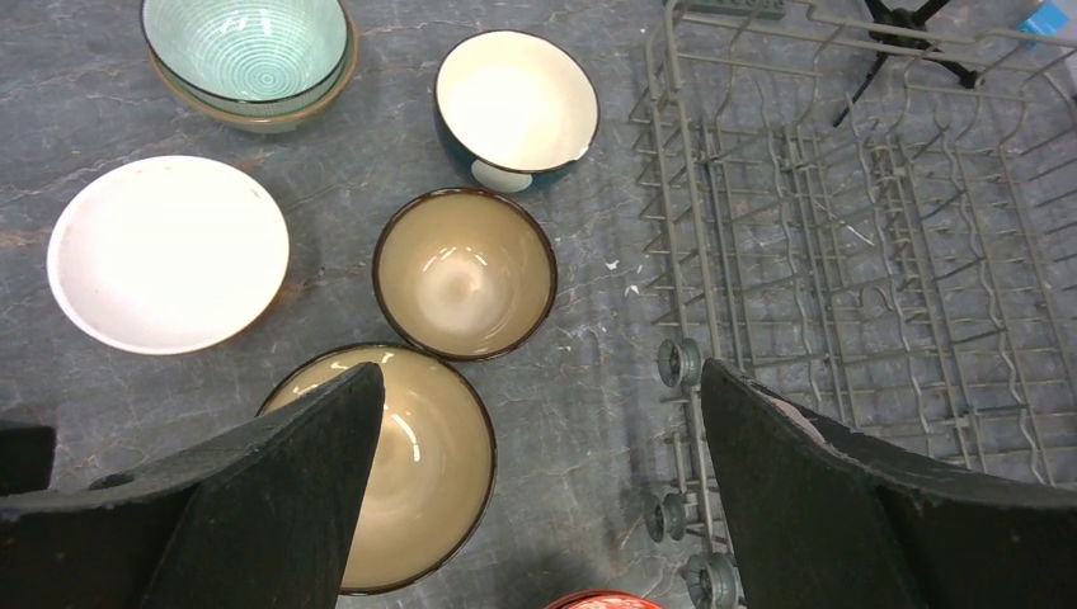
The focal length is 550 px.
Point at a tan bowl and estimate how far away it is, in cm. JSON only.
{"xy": [465, 263], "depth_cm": 37.8}
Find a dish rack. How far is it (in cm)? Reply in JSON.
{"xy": [865, 272], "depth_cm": 48.1}
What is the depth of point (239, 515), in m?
0.079
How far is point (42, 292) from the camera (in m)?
0.331
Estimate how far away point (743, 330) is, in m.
0.436
